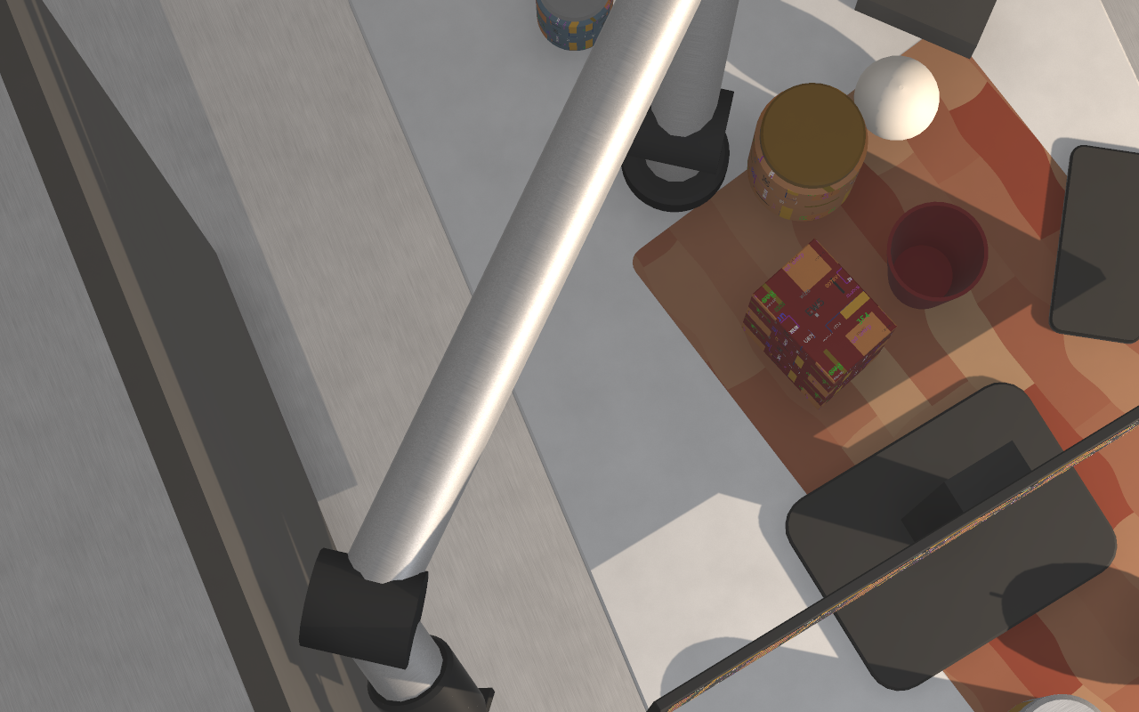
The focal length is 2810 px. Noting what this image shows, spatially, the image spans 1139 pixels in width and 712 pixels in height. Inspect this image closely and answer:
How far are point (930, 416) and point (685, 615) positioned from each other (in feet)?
0.814

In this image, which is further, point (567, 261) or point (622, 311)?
point (622, 311)

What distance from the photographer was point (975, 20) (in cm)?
221.1

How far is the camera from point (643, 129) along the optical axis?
2083mm

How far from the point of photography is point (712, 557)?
86.16 inches

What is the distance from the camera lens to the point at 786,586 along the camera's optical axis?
218.5cm

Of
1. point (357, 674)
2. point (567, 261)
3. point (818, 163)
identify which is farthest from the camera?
point (357, 674)

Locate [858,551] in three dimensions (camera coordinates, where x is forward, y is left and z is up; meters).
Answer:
(2.178, -0.224, -0.151)

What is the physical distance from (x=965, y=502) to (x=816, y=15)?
511 millimetres

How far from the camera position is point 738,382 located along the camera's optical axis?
2.209 m

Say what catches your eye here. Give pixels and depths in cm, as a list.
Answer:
- box [817,324]: 206.3 cm
- cup [935,254]: 222.0 cm

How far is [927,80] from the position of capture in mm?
2186

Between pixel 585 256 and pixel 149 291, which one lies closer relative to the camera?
pixel 149 291

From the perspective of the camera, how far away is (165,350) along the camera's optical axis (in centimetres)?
183.2

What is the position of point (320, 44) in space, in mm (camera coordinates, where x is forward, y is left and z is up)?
(2992, 265, 332)

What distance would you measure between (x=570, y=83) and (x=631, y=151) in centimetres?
16.7

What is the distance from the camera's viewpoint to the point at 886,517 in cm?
218.2

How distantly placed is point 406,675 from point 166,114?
1279mm
